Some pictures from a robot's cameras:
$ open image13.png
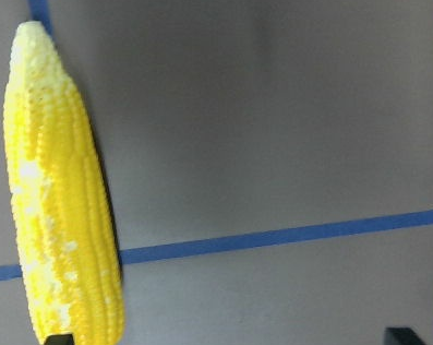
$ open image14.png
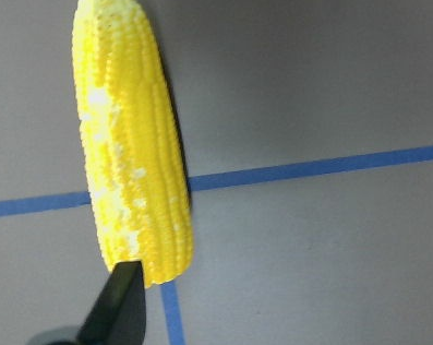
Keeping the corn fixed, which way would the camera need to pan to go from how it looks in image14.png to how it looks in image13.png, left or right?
right
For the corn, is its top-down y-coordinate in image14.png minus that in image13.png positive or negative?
negative
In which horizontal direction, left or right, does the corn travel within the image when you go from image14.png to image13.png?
left
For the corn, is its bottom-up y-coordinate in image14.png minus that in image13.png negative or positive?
positive
